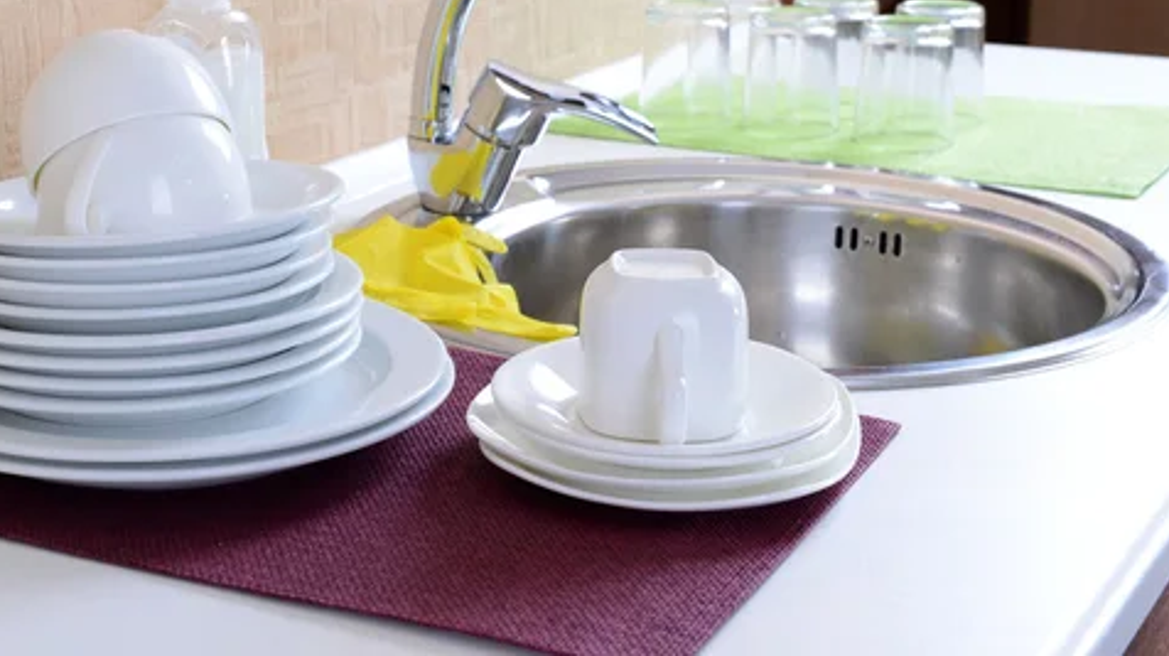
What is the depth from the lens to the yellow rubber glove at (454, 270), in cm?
130.2
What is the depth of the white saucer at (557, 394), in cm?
97.4
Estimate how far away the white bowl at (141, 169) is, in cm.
94.2
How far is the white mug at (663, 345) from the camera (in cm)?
91.6
